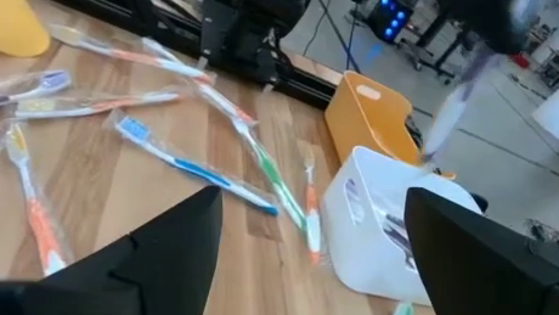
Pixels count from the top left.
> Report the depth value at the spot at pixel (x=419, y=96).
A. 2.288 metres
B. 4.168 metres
B. 4.168 metres
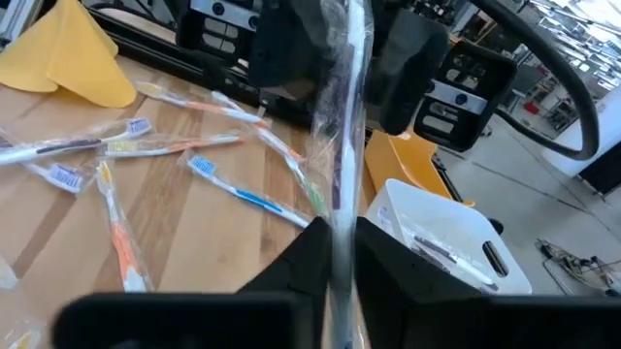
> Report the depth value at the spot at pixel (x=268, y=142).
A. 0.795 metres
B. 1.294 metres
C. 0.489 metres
C. 0.489 metres
